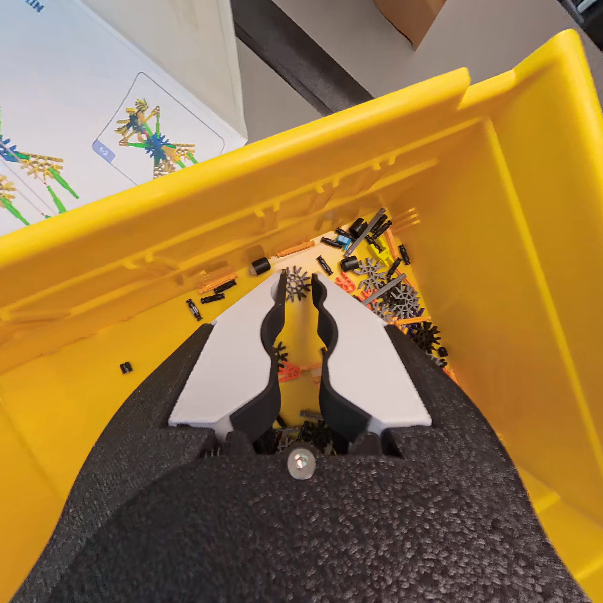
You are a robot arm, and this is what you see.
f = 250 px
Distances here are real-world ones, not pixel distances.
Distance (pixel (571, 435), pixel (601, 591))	61 millimetres
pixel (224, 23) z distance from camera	88 millimetres
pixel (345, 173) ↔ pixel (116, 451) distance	104 millimetres
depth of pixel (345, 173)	90 millimetres
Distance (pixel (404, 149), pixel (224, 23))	77 millimetres
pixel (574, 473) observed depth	125 millimetres
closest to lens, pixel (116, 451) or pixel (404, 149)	pixel (116, 451)
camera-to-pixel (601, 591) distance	107 millimetres
